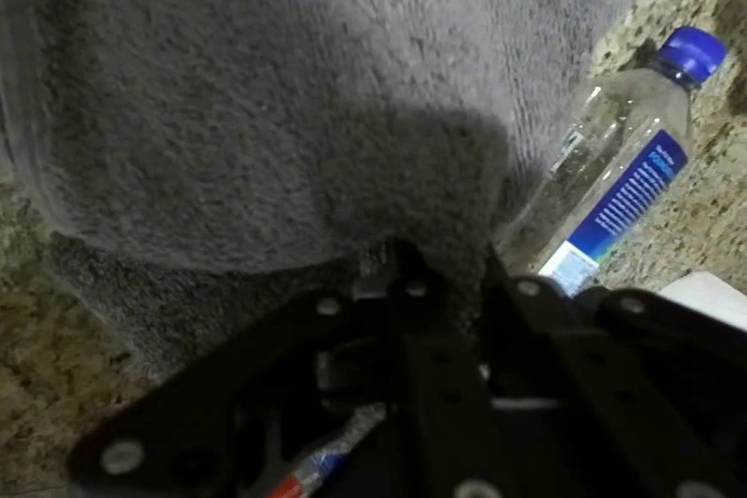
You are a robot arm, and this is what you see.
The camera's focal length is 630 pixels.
Identify the one closer to the camera: the blue cap or the gray towel. Answer: the gray towel
Am I right that the blue cap is wider than 2 inches? Write 1 for yes and 0 for no. Answer: 0
